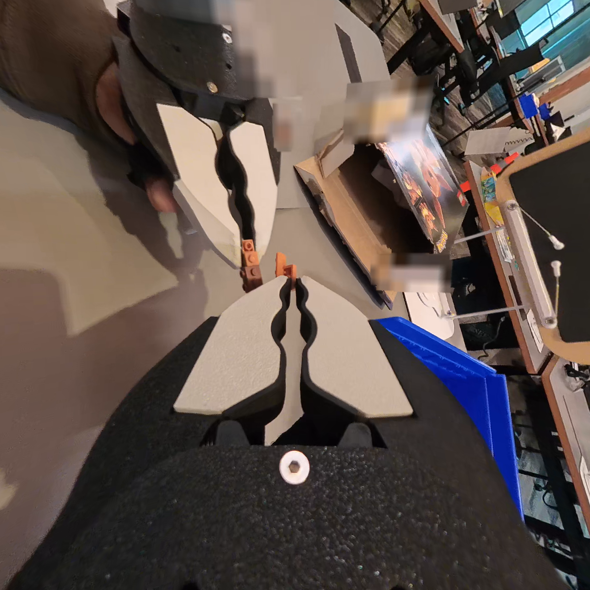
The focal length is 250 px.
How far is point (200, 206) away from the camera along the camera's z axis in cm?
13.6

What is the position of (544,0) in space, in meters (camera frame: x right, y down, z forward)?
(4.074, -4.806, 4.039)

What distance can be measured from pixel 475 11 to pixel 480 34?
1.267 feet

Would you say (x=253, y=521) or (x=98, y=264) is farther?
(x=98, y=264)

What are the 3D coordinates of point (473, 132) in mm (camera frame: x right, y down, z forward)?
(2358, -2147, 3267)

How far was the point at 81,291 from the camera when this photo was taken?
0.19 metres

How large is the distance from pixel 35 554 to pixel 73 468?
17.8 centimetres

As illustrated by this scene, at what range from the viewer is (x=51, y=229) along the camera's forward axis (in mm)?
186

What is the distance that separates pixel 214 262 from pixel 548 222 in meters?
0.51

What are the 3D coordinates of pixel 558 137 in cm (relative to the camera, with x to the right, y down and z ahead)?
(434.7, -259.8, 408.4)

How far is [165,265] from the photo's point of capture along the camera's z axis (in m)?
0.23

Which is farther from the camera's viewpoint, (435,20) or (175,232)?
(435,20)

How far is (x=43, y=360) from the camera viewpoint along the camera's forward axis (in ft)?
0.55

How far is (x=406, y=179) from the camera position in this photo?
38.0 cm

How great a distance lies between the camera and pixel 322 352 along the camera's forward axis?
8.2cm

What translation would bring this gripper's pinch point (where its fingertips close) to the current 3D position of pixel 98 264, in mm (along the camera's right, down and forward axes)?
(-157, -16, 54)

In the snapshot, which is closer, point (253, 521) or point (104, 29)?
point (253, 521)

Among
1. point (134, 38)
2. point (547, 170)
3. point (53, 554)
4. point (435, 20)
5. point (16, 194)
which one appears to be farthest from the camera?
point (435, 20)

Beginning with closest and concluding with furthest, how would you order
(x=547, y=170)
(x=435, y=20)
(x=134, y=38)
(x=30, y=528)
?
(x=134, y=38), (x=30, y=528), (x=547, y=170), (x=435, y=20)

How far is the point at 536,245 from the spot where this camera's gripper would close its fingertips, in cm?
47.6

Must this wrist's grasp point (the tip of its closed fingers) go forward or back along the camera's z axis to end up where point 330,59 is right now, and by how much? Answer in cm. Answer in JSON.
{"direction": "forward", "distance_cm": 33.4}

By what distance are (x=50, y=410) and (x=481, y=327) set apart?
235.3 cm

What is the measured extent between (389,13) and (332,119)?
14.686ft

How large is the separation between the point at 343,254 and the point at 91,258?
11.92 inches

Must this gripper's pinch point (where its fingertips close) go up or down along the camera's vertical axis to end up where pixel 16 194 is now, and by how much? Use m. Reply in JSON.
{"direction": "up", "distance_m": 0.064}

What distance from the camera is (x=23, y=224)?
17.8 centimetres

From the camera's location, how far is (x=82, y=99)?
171 mm
